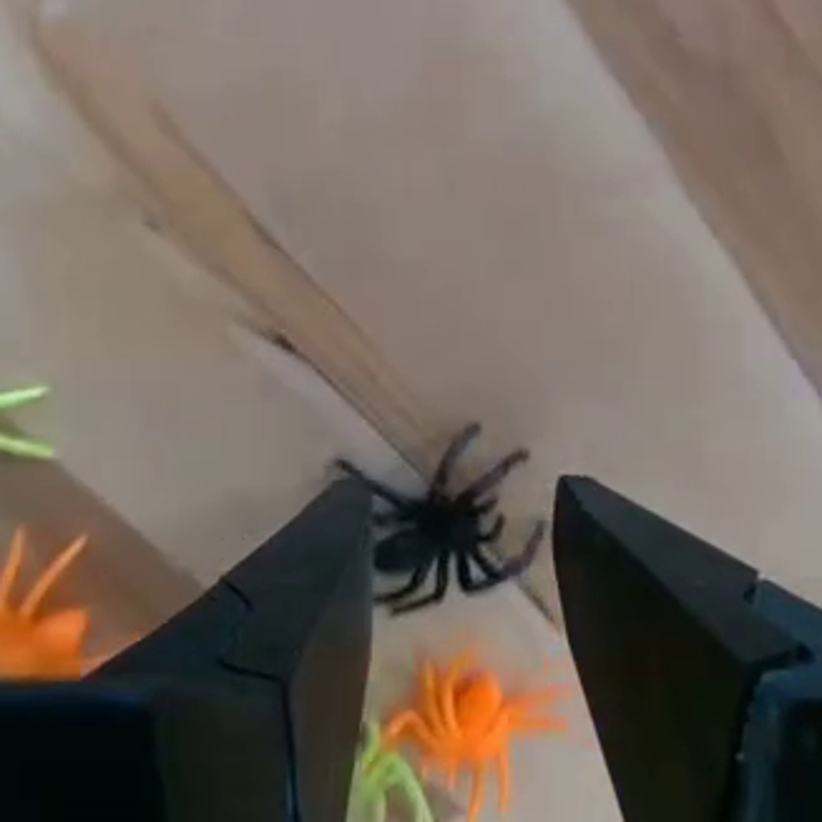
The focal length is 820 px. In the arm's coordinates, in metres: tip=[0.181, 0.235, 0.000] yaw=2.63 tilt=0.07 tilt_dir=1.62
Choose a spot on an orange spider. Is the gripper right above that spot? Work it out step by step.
Orange spider: pixel (463, 722)
Spot straight below the gripper: (469, 473)
Offset right in the image ≈ 0.001 m
Offset up in the image ≈ -0.047 m
Image right, in the arm's axes = (cos(yaw), sin(yaw)) = (cos(2.63), sin(2.63)) = (-0.872, 0.490)
Image up, in the arm's axes = (-sin(yaw), cos(yaw)) = (-0.490, -0.872)
Move = offset right * image right + offset up * image up = 0.001 * (-0.872, 0.490) + (-0.047) * (-0.490, -0.872) = (0.022, 0.041) m
Target = tip + move = (0.181, 0.235) + (0.022, 0.041) = (0.203, 0.276) m
Distance to move = sqrt(0.022^2 + 0.041^2) = 0.047 m
Lined up (within 0.02 m)? 0.047 >= 0.02, so no
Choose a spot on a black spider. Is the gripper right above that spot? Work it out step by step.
Black spider: pixel (436, 521)
Spot straight below the gripper: (469, 473)
Offset right in the image ≈ -0.004 m
Offset up in the image ≈ -0.008 m
Image right, in the arm's axes = (cos(yaw), sin(yaw)) = (cos(2.63), sin(2.63)) = (-0.872, 0.490)
Image up, in the arm's axes = (-sin(yaw), cos(yaw)) = (-0.490, -0.872)
Move = offset right * image right + offset up * image up = -0.004 * (-0.872, 0.490) + (-0.008) * (-0.490, -0.872) = (0.007, 0.005) m
Target = tip + move = (0.181, 0.235) + (0.007, 0.005) = (0.188, 0.240) m
Distance to move = sqrt(0.007^2 + 0.005^2) = 0.009 m
Lined up (within 0.02 m)? 0.009 < 0.02, so yes
